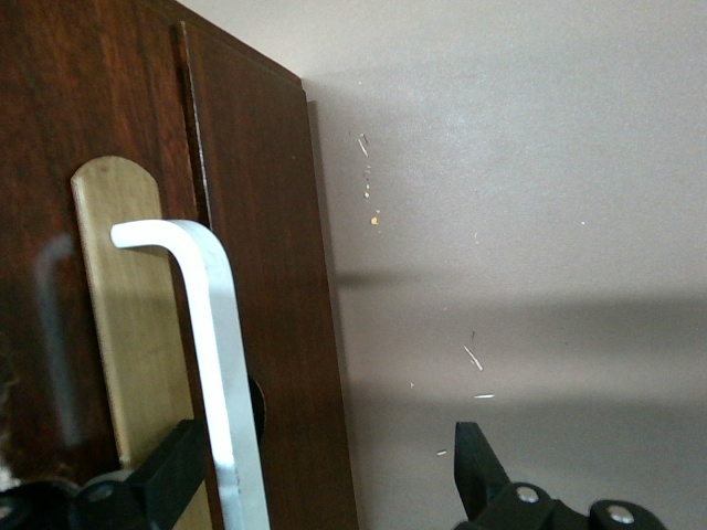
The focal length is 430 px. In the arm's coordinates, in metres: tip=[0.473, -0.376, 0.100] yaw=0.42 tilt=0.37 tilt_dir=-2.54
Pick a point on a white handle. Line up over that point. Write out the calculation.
White handle: pixel (197, 248)
Spot straight below the gripper: (330, 431)
Offset right in the picture ≈ -0.016 m
Offset up in the picture ≈ 0.075 m
Picture right, in the arm's axes = (cos(yaw), sin(yaw)) = (cos(0.42), sin(0.42)) = (0.913, 0.408)
Picture up, in the arm's axes = (-sin(yaw), cos(yaw)) = (-0.408, 0.913)
Move = offset right * picture right + offset up * picture up = -0.016 * (0.913, 0.408) + 0.075 * (-0.408, 0.913) = (-0.045, 0.062) m
New position = tip + move = (0.473, -0.376) + (-0.045, 0.062) = (0.428, -0.314) m
Length of the move = sqrt((-0.045)^2 + 0.062^2) = 0.077 m
Lined up to begin with (within 0.02 m)? 0.077 >= 0.02, so no
